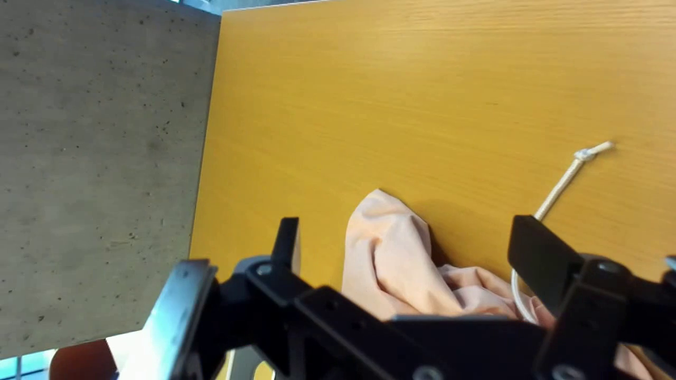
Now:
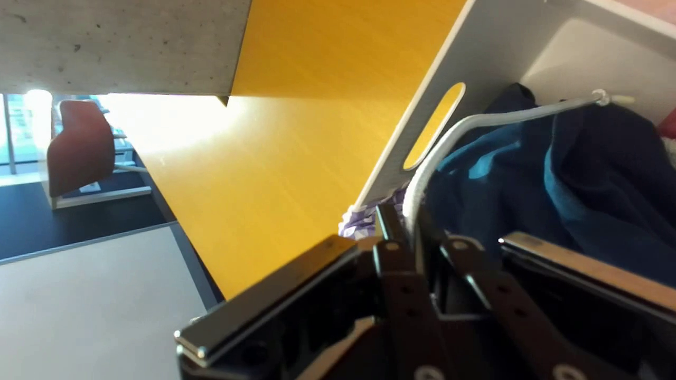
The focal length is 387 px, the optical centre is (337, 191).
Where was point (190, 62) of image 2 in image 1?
[140, 305]
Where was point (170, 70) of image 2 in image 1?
[122, 315]
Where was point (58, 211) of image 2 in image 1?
out of view
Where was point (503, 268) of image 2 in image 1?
on the gripper
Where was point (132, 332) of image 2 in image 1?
out of view
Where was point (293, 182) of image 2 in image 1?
out of view
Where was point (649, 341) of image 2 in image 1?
on the gripper
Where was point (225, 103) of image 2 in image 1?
hidden
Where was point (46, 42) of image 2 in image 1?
[15, 321]
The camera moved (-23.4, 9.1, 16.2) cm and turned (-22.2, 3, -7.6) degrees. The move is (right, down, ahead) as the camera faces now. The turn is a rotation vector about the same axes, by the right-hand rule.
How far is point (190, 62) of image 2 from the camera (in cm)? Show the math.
In image 1: (140, 305)
Lens distortion: small
Corrected for the turn = (140, 305) rotated by (22.2, -3, 7.6) degrees = (115, 125)
Parallax in x = 115 - 190 = -75 px
Pixels from centre = 115 - 337 = -222 px
Depth = (focal length × move right - pixels from centre × move ahead) / parallax = (387 × (-23.4) - (-222) × 16.2) / (-75) = (-9055.8 - (-3596.4)) / (-75) = -5459.4 / (-75) = 72.8 cm
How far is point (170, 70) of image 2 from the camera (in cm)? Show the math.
In image 1: (122, 315)
Lens distortion: small
Corrected for the turn = (122, 315) rotated by (22.2, -3, 7.6) degrees = (97, 132)
Parallax in x = 97 - 170 = -73 px
Pixels from centre = 97 - 337 = -240 px
Depth = (focal length × move right - pixels from centre × move ahead) / parallax = (387 × (-23.4) - (-240) × 16.2) / (-73) = (-9055.8 - (-3888)) / (-73) = -5167.8 / (-73) = 70.8 cm
